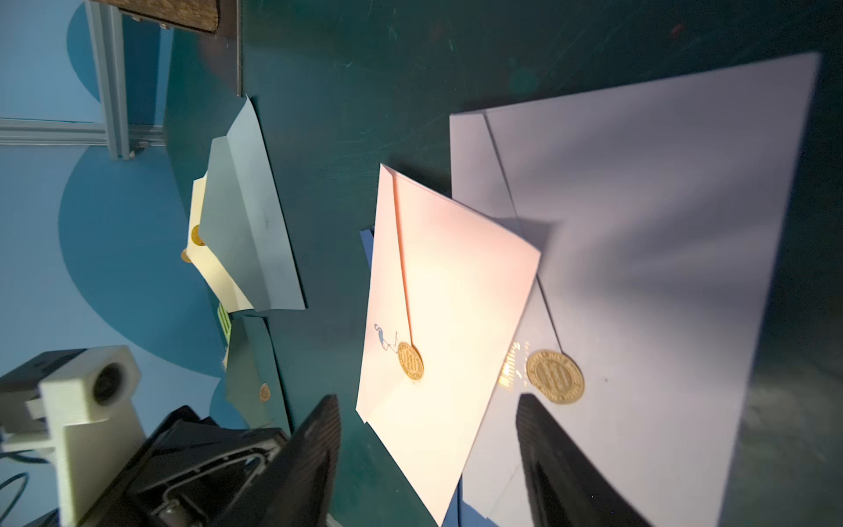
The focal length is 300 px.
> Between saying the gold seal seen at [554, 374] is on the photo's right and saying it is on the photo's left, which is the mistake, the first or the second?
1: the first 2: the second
2
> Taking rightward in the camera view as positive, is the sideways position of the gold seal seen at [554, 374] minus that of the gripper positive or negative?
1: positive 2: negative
1
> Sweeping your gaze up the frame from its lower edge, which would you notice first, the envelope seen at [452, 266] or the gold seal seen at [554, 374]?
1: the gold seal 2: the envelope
1
